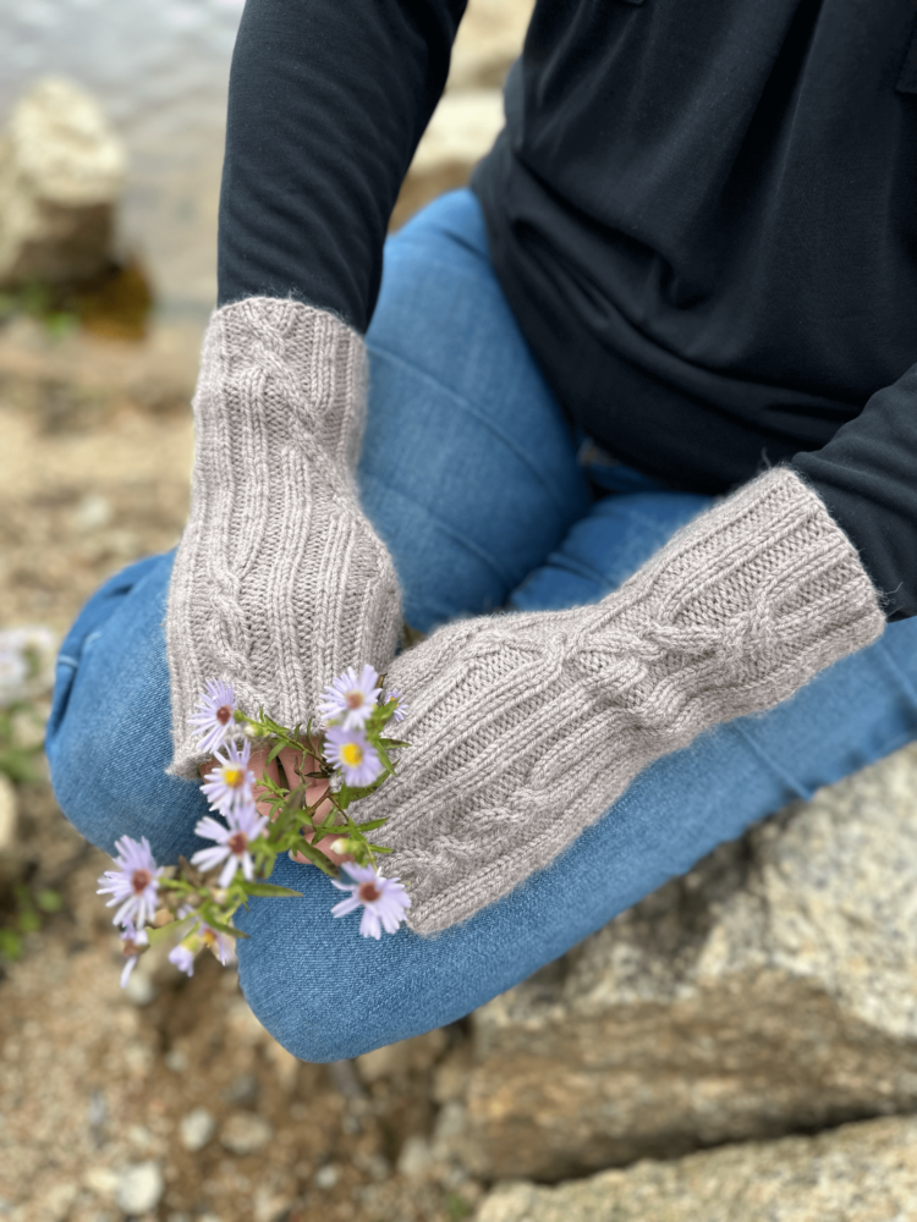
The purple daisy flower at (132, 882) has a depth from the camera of 40 centimeters.
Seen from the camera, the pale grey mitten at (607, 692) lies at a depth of 50 centimeters.
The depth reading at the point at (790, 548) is 48 centimeters.
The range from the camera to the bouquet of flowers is 42 centimeters.
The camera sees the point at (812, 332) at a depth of 52 centimeters.
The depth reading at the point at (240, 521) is 53 centimeters.
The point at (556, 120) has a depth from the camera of 56 centimeters.
